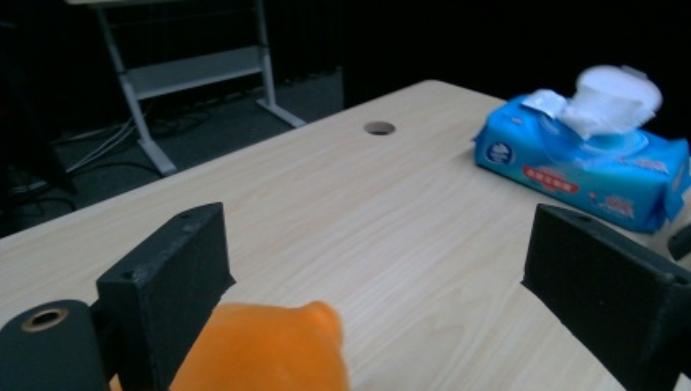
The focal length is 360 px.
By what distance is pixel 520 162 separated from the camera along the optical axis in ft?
1.347

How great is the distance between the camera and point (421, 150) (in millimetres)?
495

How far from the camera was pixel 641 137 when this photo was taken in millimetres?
390

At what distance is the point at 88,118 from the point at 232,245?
216.2 centimetres

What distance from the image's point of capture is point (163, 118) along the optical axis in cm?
218.8

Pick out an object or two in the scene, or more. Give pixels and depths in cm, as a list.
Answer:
- bench [391,220]: 37.6 cm
- blue wipes pack [580,166]: 36.6 cm

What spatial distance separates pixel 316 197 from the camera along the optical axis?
40.9 cm

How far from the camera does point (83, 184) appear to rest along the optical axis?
5.380 feet

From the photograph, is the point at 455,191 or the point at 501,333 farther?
the point at 455,191

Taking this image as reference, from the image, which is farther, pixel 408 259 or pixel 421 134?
pixel 421 134

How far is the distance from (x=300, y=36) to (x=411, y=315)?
2.616 meters

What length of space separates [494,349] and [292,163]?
1.033 feet

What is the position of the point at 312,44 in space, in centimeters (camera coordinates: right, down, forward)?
(-25.0, -113.0, 264.1)

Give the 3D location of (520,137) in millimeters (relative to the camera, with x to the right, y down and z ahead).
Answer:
(201, -67, 405)

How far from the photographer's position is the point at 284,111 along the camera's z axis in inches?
86.35

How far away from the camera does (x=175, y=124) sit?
211.2cm

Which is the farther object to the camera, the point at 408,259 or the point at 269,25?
the point at 269,25

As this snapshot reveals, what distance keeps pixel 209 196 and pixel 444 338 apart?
29.3cm
